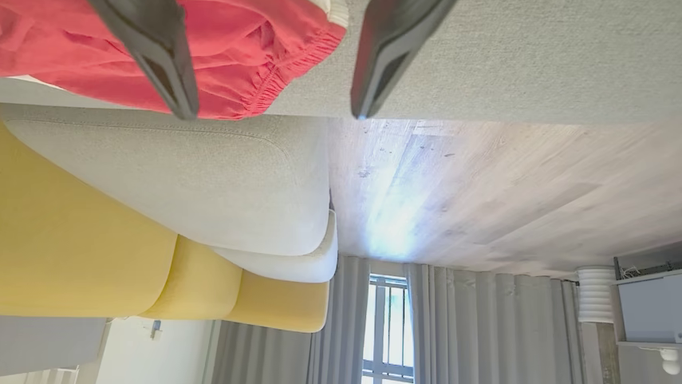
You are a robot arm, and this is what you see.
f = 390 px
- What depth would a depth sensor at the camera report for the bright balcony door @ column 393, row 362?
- 143.2 in
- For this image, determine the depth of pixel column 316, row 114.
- 16.5 in
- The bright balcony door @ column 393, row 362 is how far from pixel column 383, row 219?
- 73.8 in
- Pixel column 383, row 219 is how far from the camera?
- 90.4 in
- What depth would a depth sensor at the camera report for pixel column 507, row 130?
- 47.4 in
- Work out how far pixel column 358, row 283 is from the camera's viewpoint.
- 143.2 in
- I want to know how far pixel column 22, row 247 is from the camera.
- 30.2 in
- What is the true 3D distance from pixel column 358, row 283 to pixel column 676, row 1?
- 138.2 in
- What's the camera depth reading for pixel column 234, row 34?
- 8.5 in
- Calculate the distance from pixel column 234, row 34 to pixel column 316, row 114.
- 8.1 in
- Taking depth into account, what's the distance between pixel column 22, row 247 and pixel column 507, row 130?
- 50.6 in
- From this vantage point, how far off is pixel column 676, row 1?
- 9.6 in
